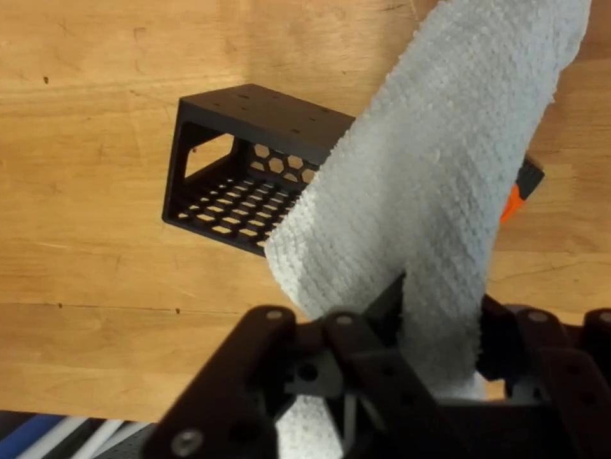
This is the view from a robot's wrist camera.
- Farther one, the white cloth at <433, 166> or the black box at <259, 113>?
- the black box
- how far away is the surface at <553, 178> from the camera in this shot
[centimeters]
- approx. 36.5 cm
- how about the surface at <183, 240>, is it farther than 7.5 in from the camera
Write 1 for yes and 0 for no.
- 1
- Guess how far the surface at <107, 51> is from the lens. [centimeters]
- approx. 41.1 cm
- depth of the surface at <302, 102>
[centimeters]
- approx. 37.6 cm
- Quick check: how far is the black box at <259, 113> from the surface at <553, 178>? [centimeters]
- approx. 24.0 cm
